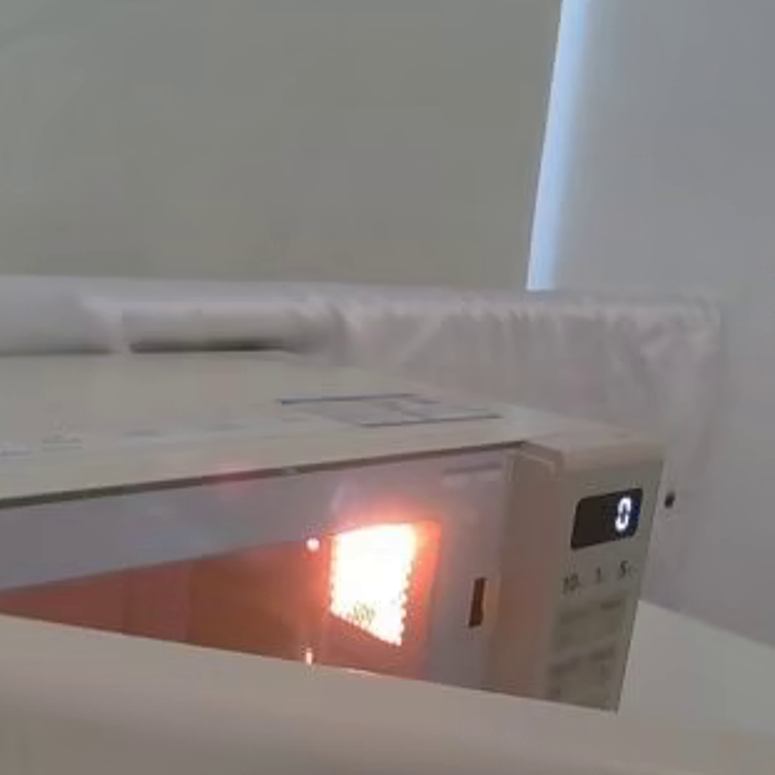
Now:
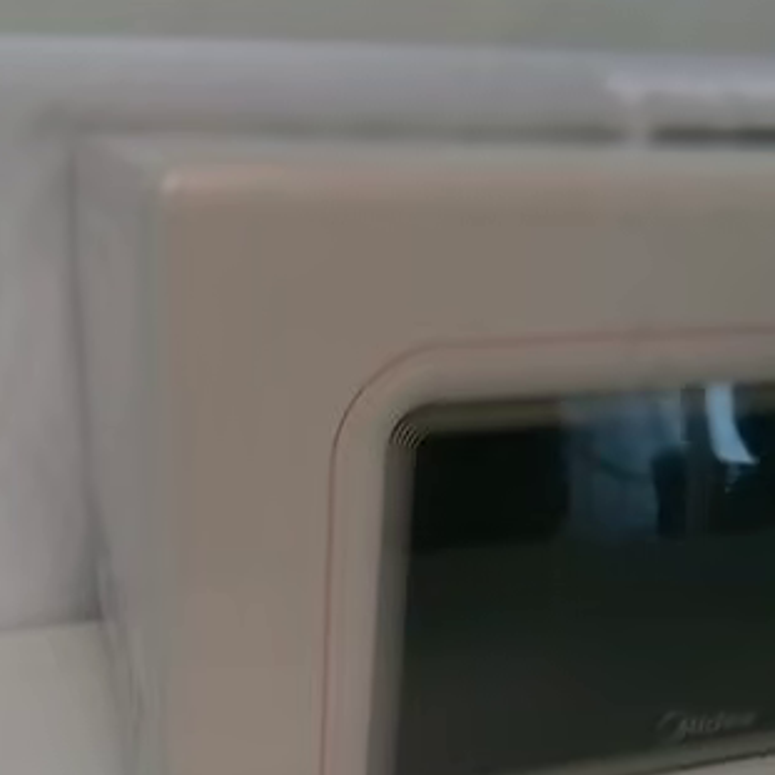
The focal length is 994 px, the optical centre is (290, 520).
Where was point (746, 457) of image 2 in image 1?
hidden
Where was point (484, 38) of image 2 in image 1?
out of view
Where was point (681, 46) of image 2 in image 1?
[165, 252]
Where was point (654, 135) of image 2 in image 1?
[134, 350]
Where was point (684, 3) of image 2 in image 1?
[163, 217]
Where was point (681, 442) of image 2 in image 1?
hidden
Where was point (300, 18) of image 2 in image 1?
out of view
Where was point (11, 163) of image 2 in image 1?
out of view
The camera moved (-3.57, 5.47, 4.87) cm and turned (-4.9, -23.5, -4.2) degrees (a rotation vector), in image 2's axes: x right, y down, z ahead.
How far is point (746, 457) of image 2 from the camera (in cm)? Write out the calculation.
Same point in image 1: hidden, so can't triangulate
Estimated depth ≈ 26.6 cm
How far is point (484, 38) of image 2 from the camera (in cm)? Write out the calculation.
Same point in image 1: out of view, so can't triangulate
Estimated depth ≈ 60.1 cm
